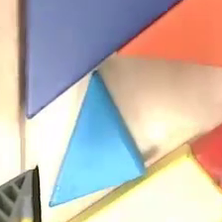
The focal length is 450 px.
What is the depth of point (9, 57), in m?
0.137
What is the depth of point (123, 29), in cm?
12.4
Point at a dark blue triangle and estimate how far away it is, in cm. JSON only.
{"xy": [92, 14], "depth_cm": 12.4}
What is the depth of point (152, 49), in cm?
12.4
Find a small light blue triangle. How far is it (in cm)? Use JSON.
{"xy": [97, 147], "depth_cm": 13.7}
